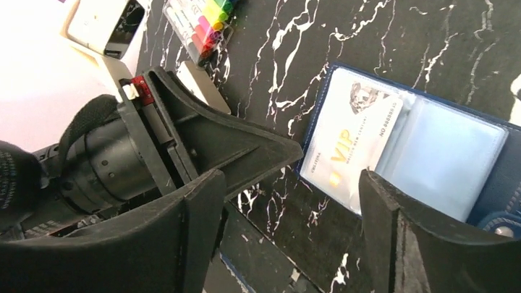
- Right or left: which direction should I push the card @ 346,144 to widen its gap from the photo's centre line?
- right
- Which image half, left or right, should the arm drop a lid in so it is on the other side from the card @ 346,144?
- left
